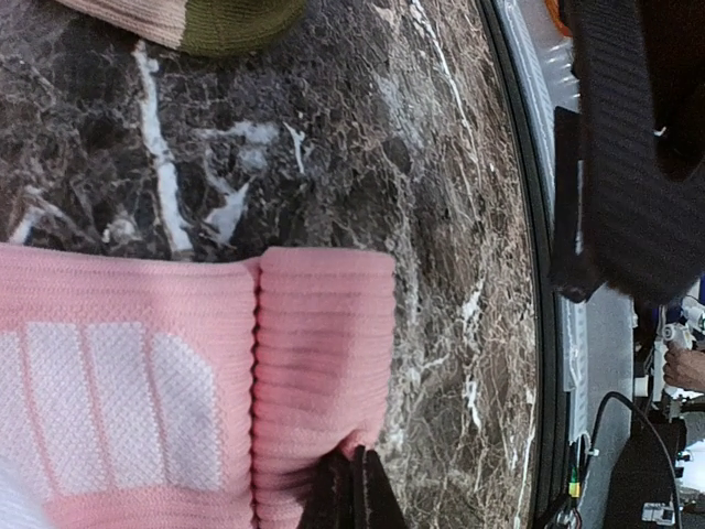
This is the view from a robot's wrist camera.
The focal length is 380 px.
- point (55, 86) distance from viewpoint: 7 cm
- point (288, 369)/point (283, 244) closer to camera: point (288, 369)
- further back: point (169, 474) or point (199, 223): point (199, 223)
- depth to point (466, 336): 17 cm
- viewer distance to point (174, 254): 9 cm
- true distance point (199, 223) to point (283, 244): 3 cm
